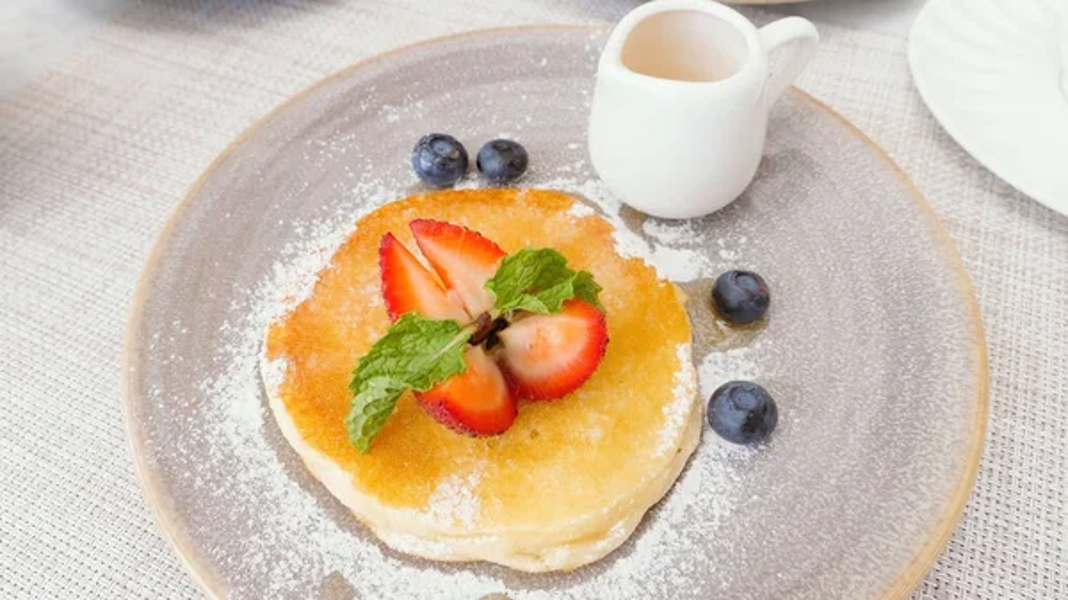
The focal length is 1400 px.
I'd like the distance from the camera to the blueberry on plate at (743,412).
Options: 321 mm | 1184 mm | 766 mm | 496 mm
321 mm
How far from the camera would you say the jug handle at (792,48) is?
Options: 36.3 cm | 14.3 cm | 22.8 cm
36.3 cm
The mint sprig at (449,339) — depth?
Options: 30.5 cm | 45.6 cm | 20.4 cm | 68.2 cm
30.5 cm
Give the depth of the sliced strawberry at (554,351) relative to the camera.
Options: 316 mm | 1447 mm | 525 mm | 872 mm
316 mm
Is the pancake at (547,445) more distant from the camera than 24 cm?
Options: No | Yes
Yes
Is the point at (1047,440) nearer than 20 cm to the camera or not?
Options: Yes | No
No
